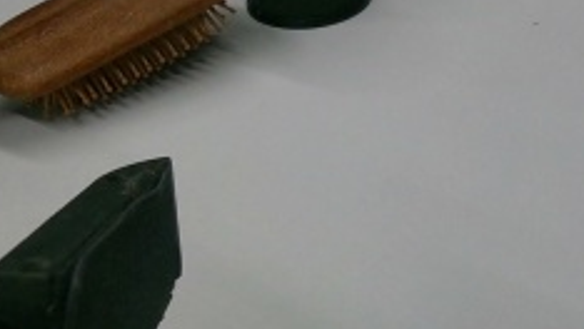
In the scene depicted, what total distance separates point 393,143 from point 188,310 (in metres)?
0.113

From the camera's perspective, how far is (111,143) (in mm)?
272

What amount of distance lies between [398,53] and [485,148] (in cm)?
8.9

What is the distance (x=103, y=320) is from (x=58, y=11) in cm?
25.6

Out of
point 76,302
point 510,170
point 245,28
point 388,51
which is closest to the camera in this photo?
point 76,302

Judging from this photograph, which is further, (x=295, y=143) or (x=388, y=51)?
(x=388, y=51)

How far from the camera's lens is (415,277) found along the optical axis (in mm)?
190

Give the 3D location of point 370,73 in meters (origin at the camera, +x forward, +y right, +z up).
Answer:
(0.286, 0.042, 0.049)

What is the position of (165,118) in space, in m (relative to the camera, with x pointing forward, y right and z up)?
(0.281, -0.062, 0.024)

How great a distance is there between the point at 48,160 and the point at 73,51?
53mm

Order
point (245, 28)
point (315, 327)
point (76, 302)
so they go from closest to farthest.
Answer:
point (76, 302) → point (315, 327) → point (245, 28)

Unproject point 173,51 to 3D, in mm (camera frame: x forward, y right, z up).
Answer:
(290, -61, 60)

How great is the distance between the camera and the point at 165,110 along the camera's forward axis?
11.27 inches

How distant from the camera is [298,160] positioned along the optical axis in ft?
0.798

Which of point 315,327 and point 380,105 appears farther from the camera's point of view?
point 380,105

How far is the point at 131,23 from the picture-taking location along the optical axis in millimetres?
278

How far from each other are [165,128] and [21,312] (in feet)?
0.707

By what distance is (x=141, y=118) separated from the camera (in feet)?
0.933

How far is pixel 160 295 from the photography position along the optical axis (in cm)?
8.8

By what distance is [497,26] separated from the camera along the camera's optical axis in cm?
30.4

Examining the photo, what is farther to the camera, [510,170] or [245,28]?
[245,28]

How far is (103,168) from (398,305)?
0.150 metres

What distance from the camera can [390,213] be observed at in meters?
0.213
